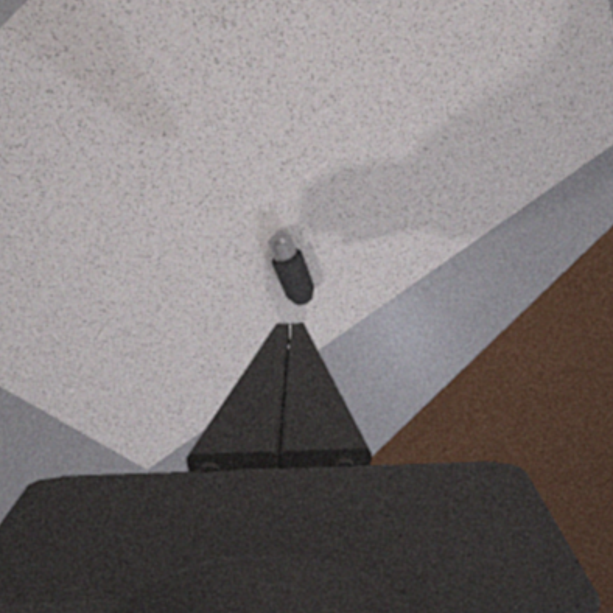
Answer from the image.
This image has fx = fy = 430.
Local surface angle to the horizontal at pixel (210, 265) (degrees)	0
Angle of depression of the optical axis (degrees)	57
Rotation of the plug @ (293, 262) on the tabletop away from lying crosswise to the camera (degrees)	72
